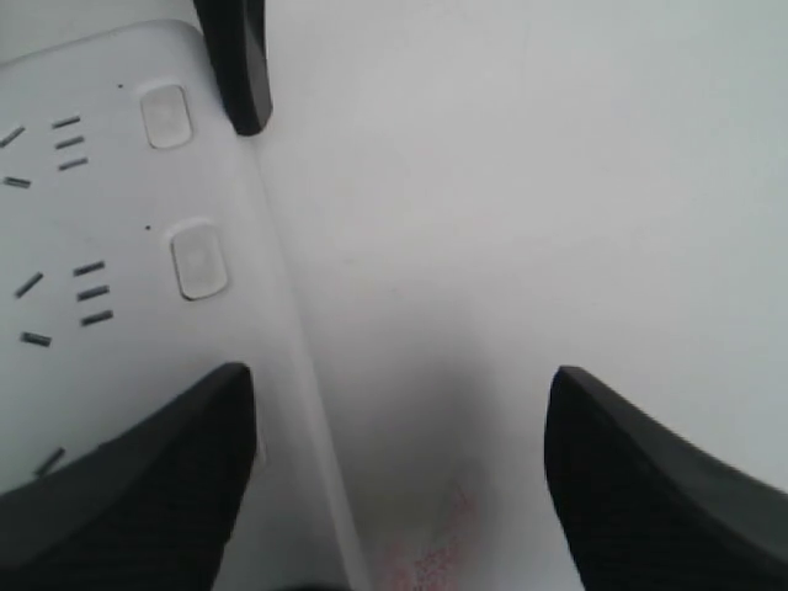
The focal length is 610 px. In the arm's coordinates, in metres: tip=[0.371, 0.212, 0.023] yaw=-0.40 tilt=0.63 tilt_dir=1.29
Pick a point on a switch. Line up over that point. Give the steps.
Switch: pixel (201, 270)
Going straight down, the gripper lands at: (407, 441)
Offset right in the picture ≈ -0.049 m
Offset up in the picture ≈ 0.039 m
Picture right, in the arm's axes = (cos(yaw), sin(yaw)) = (cos(-0.40), sin(-0.40)) = (0.921, -0.389)
Picture up, in the arm's axes = (-sin(yaw), cos(yaw)) = (0.389, 0.921)
Move = offset right × picture right + offset up × picture up = -0.049 × (0.921, -0.389) + 0.039 × (0.389, 0.921) = (-0.030, 0.055) m
Target = tip + move = (0.371, 0.212) + (-0.030, 0.055) = (0.341, 0.267) m
Length of the move = √((-0.030)² + 0.055²) = 0.063 m
Lined up to begin with (within 0.02 m)? 0.063 ≥ 0.02, so no
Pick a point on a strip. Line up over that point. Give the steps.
Strip: pixel (37, 277)
Going straight down, the gripper lands at: (407, 441)
Offset right in the picture ≈ -0.087 m
Offset up in the picture ≈ 0.037 m
Picture right, in the arm's axes = (cos(yaw), sin(yaw)) = (cos(-0.40), sin(-0.40)) = (0.921, -0.389)
Picture up, in the arm's axes = (-sin(yaw), cos(yaw)) = (0.389, 0.921)
Move = offset right × picture right + offset up × picture up = -0.087 × (0.921, -0.389) + 0.037 × (0.389, 0.921) = (-0.066, 0.068) m
Target = tip + move = (0.371, 0.212) + (-0.066, 0.068) = (0.305, 0.280) m
Length of the move = √((-0.066)² + 0.068²) = 0.095 m
Lined up to begin with (within 0.02 m)? 0.095 ≥ 0.02, so no
